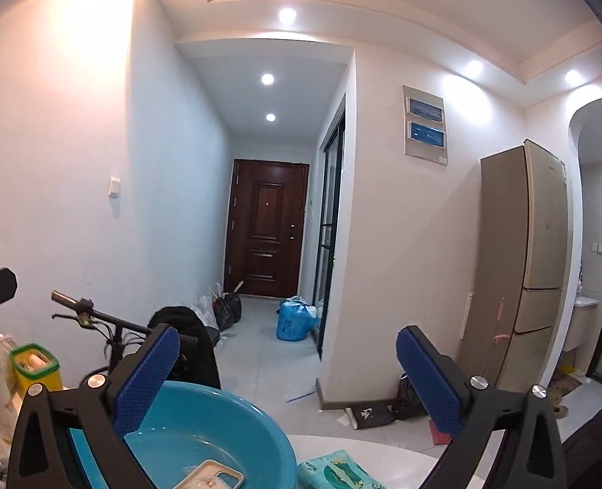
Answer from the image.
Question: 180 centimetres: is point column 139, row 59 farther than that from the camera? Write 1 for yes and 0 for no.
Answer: 0

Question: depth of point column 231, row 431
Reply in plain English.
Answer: I'd estimate 33.0 centimetres.

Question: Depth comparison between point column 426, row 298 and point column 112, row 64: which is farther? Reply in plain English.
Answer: That would be point column 426, row 298.

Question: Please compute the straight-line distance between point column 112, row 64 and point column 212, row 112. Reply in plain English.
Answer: Best guess: 178.6 centimetres.

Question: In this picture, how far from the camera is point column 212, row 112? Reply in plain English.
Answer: It's 243.5 centimetres away.

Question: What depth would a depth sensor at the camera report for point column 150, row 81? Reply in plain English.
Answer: 113.6 centimetres, roughly.

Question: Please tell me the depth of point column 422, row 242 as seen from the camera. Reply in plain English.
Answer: It's roughly 141.7 centimetres from the lens.

